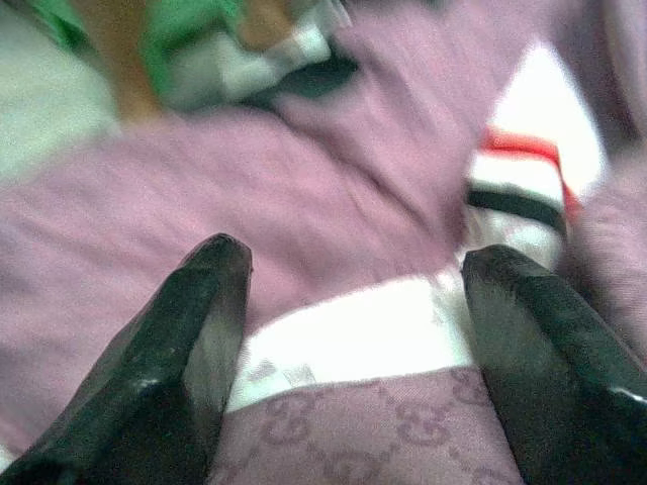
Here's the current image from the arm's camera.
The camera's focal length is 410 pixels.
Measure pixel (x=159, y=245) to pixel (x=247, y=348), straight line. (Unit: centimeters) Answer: Roughly 4.7 cm in a straight line.
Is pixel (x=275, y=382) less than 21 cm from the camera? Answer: Yep
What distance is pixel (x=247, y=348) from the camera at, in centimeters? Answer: Its depth is about 9.8 cm.
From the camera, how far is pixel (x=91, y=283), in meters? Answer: That's 0.113 m.
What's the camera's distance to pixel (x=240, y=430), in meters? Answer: Pixel (x=240, y=430) sits about 0.080 m away.
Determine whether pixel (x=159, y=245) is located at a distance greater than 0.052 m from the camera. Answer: Yep
